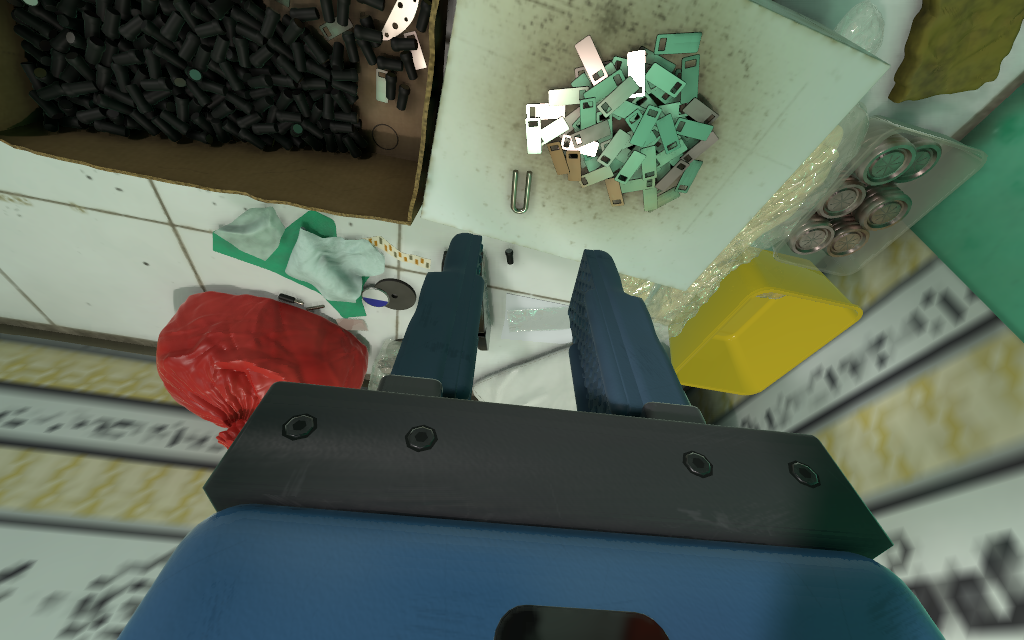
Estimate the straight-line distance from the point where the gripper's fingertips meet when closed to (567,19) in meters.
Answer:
0.220

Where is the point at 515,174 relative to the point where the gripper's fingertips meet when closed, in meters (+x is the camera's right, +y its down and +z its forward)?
(-0.003, -0.109, 0.197)

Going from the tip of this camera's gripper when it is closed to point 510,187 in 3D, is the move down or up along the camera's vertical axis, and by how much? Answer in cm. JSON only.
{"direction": "up", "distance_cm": 10.2}

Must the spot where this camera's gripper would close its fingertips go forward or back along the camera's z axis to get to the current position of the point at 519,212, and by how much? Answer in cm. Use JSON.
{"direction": "forward", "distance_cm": 22.6}

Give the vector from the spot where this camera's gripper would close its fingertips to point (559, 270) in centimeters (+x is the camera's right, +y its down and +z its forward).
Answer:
(6.2, -5.4, 42.5)

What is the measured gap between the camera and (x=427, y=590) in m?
0.044

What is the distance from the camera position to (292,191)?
388 mm

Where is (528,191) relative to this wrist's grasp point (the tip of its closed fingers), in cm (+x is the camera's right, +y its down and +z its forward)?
(0.9, -9.8, 21.0)

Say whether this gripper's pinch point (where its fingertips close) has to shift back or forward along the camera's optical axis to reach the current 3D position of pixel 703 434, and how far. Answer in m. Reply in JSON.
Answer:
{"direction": "back", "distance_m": 0.084}

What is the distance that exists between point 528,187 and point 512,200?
2.0 cm

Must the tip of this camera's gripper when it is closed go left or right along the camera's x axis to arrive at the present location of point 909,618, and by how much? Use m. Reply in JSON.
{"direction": "right", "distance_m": 0.042}

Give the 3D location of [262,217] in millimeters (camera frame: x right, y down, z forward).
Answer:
(-323, -133, 525)

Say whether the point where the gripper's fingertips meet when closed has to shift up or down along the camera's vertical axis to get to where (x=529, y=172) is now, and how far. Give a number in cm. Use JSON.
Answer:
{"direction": "up", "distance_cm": 11.0}

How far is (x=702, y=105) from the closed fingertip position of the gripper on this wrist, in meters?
0.247

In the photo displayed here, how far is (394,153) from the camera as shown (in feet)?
1.480

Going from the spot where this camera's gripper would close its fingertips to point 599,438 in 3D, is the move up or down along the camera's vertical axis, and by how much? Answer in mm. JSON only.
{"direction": "down", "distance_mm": 36}

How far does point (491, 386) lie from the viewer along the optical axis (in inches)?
30.23

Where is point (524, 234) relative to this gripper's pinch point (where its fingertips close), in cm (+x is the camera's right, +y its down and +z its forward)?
(0.7, -6.8, 25.1)

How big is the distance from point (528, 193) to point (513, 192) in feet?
0.044

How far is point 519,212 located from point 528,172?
0.132 feet
